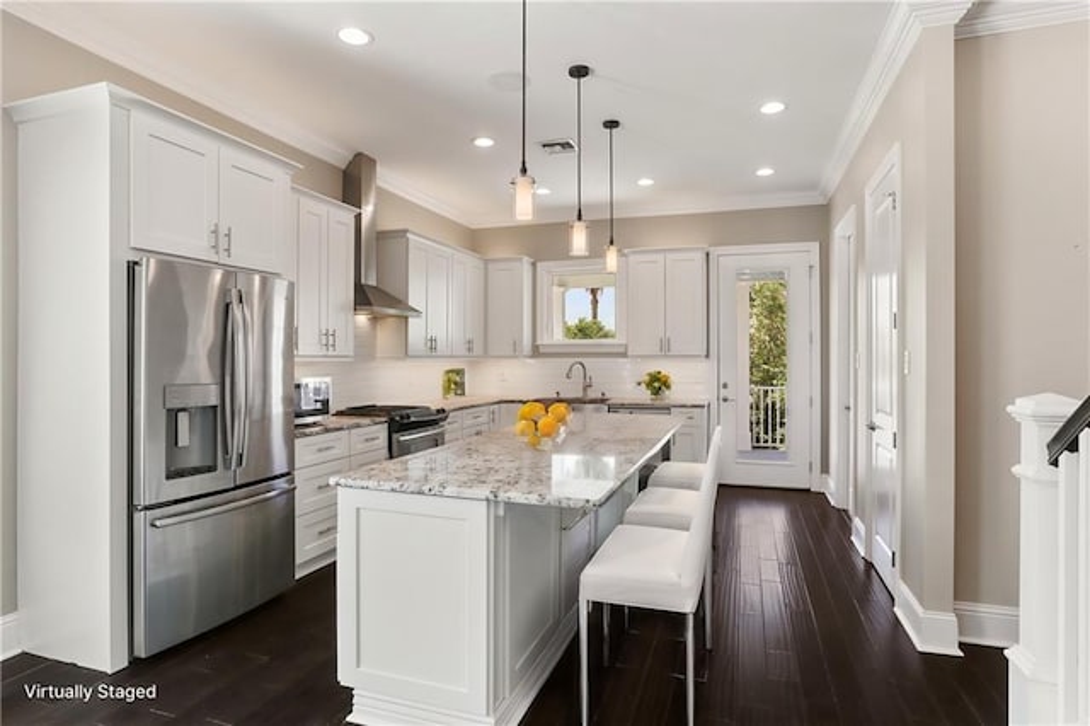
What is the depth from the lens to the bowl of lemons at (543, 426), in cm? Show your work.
Opposite edges: (515, 424), (568, 423)
Physical span parallel to the image plane ≈ 26.9 cm
Span in pixels = √((568 - 515)² + (424 - 423)²) = 53 px
Focal length ≈ 590 px
Depth = focal length × physical span / span in pixels = 590 × 26.9 / 53 = 299.5 cm
